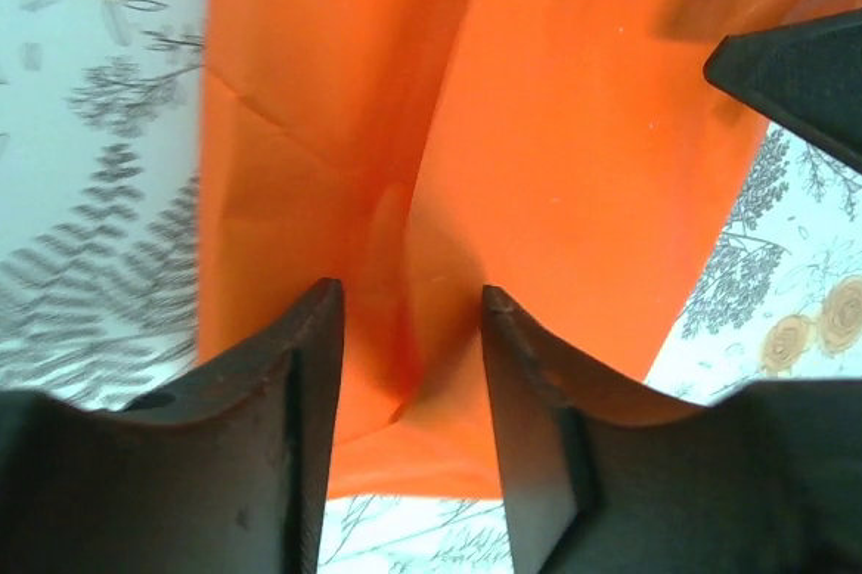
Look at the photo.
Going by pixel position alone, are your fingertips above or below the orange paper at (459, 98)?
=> Below
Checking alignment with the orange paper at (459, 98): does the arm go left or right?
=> Right
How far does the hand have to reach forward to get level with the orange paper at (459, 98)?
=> Approximately 48 millimeters
